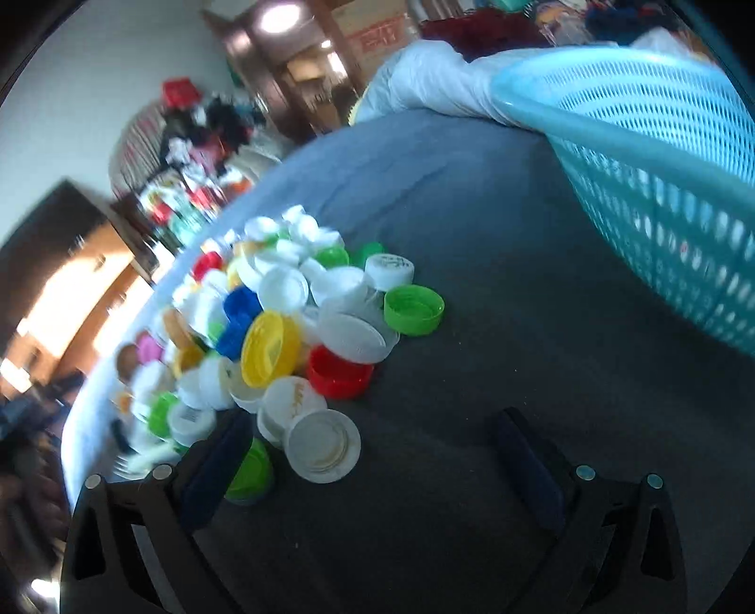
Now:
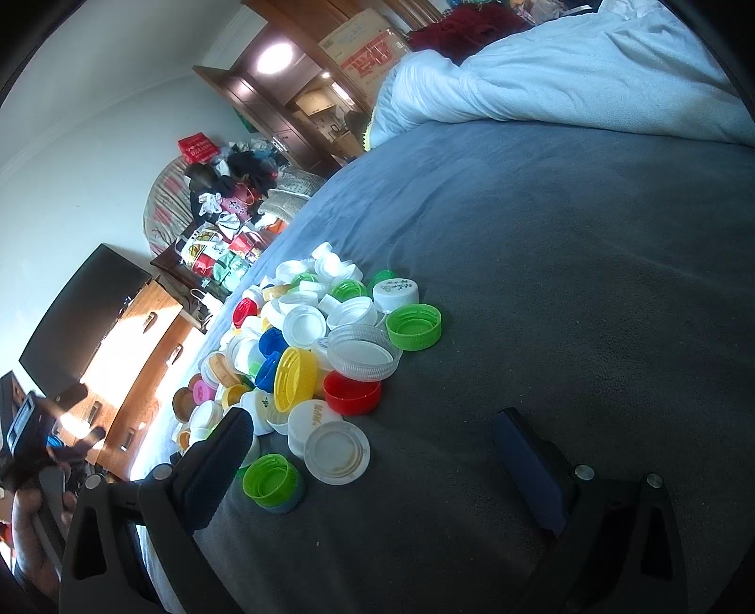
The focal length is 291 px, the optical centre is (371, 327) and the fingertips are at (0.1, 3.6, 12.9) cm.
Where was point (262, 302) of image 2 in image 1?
[230, 257]
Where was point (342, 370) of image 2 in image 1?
[332, 347]
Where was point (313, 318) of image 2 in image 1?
[293, 282]
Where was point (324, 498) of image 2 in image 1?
[302, 492]
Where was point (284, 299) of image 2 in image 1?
[260, 257]
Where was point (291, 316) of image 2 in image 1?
[269, 276]
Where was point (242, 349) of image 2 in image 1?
[201, 307]
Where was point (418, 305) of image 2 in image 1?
[417, 287]
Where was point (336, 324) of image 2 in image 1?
[322, 293]
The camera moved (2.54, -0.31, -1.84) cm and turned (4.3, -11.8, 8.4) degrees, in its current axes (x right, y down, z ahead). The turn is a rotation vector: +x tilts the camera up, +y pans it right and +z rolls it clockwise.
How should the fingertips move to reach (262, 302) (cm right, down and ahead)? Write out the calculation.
Match in image 1: (230, 257)
Lens distortion: too large to triangulate
Estimated depth ≈ 27.7 cm
Right of the camera ≈ -11.0 cm
Down from the camera ≈ -2.5 cm
From the fingertips = (right, down, depth) - fingertips = (-11.0, -2.5, 27.7) - (0.1, 3.6, 12.9) = (-11.1, -6.1, 14.8) cm
Between the fingers? no
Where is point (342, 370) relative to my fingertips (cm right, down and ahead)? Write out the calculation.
Match in image 1: (332, 347)
Lens distortion: small
Without the rotation = (332, 347) rotated by (-4.3, 11.8, -8.4) degrees = (397, 370)
Disparity in x = 397 - 342 = 55 px
Pixels from centre = 397 - 371 = 26 px
Depth = (focal length × move right - pixels from centre × move ahead) / disparity = (291 × 2.54 - 26 × (-1.84)) / 55 = (739.14 - (-47.84)) / 55 = 786.98 / 55 = 14.3 cm
Right of the camera = (x - centre x) × depth / focal length = (342 - 371) × 14.3 / 291 = -1.4 cm
Down from the camera = (y - centre y) × depth / focal length = (370 - 327) × 14.3 / 291 = 2.1 cm
From the fingertips = (right, down, depth) - fingertips = (-1.4, 2.1, 14.3) - (0.1, 3.6, 12.9) = (-1.5, -1.5, 1.4) cm
Between the fingers? no
